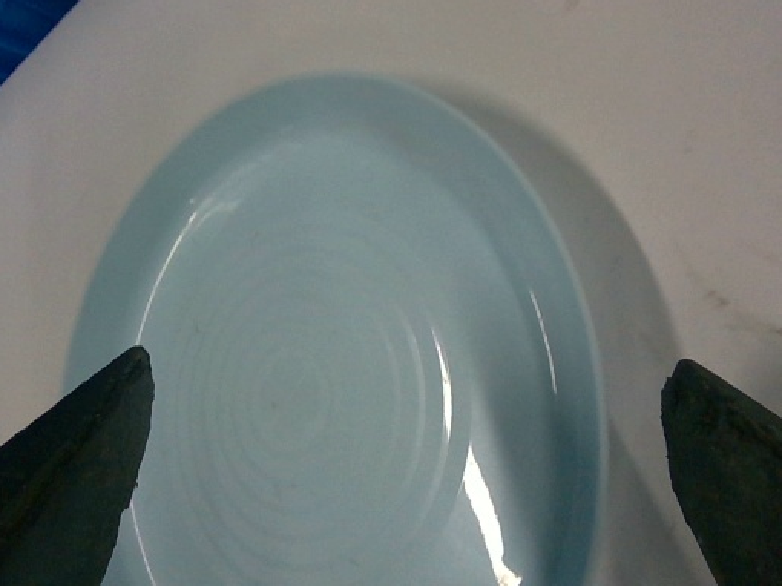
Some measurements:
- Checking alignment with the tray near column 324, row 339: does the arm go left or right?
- That's left.
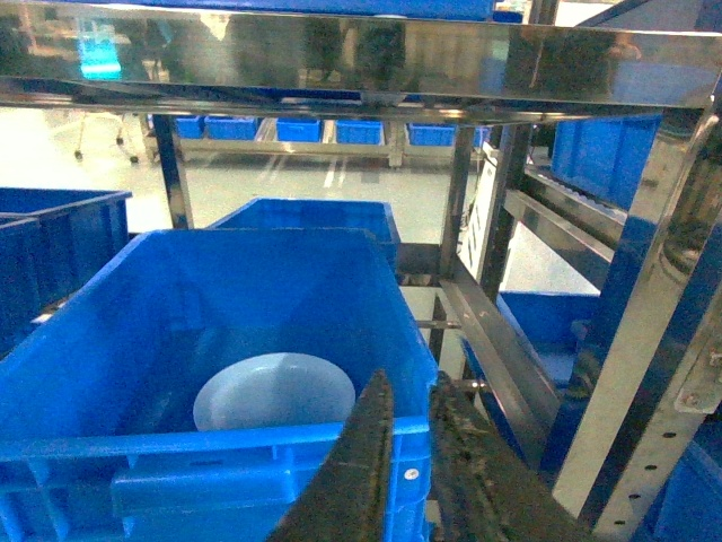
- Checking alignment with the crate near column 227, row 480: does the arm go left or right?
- That's left.
